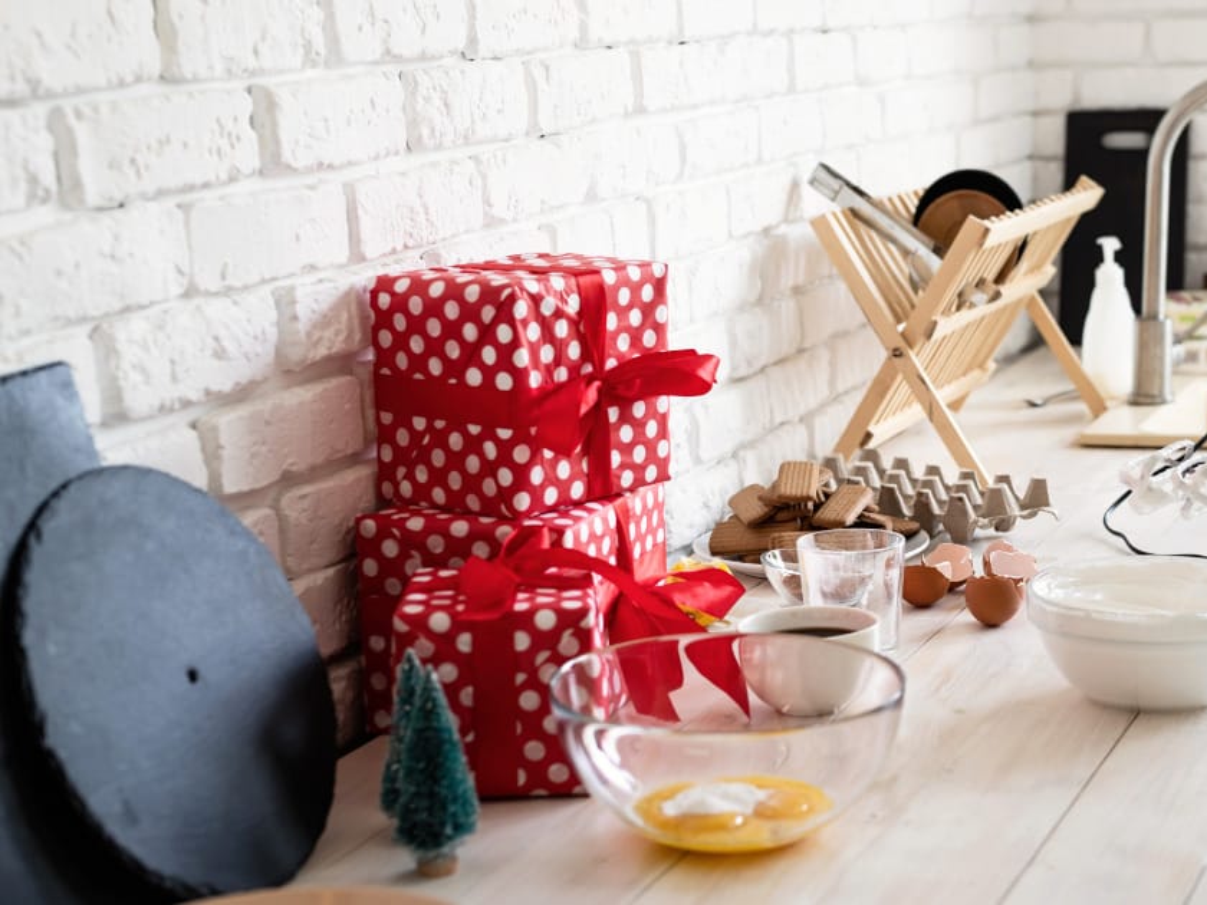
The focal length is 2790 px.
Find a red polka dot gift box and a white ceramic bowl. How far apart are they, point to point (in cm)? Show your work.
Red polka dot gift box: at (533, 639), depth ≈ 181.7 cm
White ceramic bowl: at (1155, 627), depth ≈ 190.6 cm
Gap in the image plane ≈ 41.5 cm
Depth gap = 190.6 - 181.7 = 8.9 cm
Distance = √(gap in the image plane² + depth gap²) = √(41.5² + 8.9²) = 42.4 cm
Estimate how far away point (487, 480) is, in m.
1.942
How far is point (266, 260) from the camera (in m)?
1.880
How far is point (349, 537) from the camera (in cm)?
198.0
